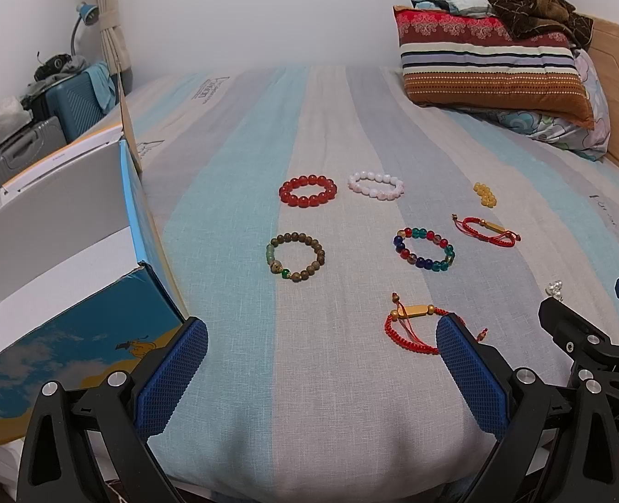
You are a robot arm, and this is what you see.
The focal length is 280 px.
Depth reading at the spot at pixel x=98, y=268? 11.0 in.
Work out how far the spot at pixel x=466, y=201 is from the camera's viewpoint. 14.2 in.
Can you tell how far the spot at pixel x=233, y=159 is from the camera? 18.3 in.
